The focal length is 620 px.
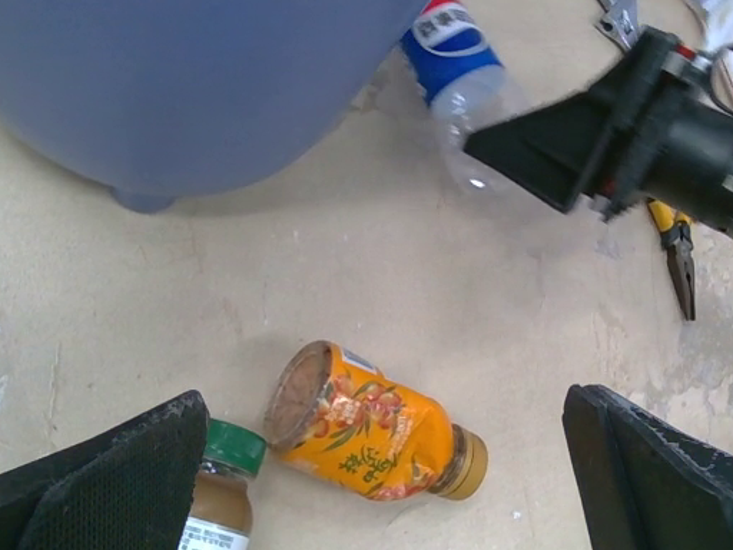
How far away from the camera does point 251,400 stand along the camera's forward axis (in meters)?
0.336

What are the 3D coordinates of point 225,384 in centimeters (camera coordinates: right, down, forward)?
(-7.4, 5.8, 33.4)

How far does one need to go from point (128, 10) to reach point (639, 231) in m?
0.434

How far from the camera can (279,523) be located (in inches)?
12.62

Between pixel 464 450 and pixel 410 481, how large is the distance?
0.116 feet

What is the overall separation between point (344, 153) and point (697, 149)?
21.6 cm

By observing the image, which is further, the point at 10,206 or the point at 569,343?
the point at 569,343

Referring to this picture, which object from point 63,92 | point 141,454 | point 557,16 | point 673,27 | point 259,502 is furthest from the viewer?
point 673,27

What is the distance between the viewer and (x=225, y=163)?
0.302 m

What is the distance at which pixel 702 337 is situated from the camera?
1.617 ft

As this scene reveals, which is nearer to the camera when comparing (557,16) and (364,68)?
(364,68)

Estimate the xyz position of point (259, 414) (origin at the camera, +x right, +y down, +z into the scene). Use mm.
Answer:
(-56, 75, 336)

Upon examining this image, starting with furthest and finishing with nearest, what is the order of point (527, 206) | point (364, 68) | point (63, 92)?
point (527, 206), point (364, 68), point (63, 92)

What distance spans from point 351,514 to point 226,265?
0.155 metres

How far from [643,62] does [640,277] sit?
0.802ft

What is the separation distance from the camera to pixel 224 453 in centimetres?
28.4

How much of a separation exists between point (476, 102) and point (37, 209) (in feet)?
0.792

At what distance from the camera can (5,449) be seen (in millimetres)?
288

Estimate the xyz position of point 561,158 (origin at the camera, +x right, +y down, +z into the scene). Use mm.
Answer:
(104, -62, 319)

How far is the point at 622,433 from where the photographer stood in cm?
10.9

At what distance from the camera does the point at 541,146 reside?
1.064ft

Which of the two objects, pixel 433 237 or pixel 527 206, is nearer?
pixel 433 237

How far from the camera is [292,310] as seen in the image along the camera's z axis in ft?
1.190
